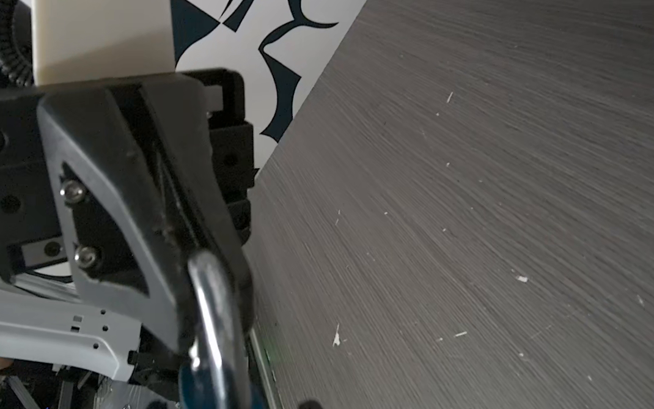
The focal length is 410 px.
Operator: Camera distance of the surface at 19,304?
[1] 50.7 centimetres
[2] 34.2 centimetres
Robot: 2
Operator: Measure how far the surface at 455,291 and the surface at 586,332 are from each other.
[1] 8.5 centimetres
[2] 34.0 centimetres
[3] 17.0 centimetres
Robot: 1
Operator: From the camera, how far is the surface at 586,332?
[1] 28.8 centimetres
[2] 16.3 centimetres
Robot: 1
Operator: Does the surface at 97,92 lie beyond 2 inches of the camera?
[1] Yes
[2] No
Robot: 1
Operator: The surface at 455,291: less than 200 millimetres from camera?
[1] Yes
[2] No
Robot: 2
